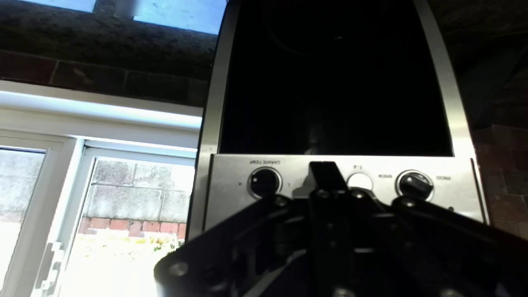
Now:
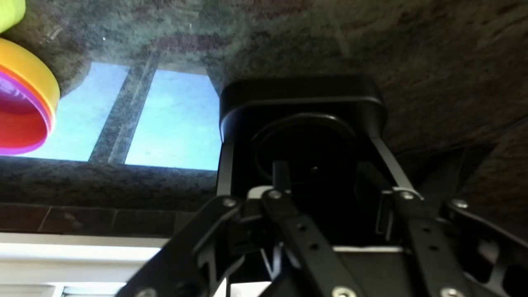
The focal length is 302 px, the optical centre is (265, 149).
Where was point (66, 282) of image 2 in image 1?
[85, 136]
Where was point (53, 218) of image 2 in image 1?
[62, 72]
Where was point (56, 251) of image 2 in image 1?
[70, 106]
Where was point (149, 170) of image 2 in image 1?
[159, 28]
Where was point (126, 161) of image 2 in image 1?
[134, 16]
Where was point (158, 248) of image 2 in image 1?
[172, 113]
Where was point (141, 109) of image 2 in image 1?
out of view
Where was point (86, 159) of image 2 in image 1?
[87, 6]
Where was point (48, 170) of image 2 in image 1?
[46, 16]
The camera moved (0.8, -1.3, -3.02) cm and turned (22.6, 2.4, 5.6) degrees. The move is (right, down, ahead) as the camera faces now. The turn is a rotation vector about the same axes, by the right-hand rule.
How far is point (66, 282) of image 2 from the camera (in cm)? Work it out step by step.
Match in image 1: (85, 136)
Lens distortion: small
Without the rotation = (85, 136) rotated by (-22.6, -2.4, -5.6) degrees = (58, 282)
Shift in x = 58 - 66 = -8 px, too small to triangulate
Depth by eye: about 46.6 cm
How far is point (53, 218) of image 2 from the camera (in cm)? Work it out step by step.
Match in image 1: (62, 72)
Lens distortion: small
Without the rotation = (62, 72) rotated by (-22.6, -2.4, -5.6) degrees = (44, 214)
Shift in x = 44 - 53 = -9 px, too small to triangulate
Depth by eye: about 49.1 cm
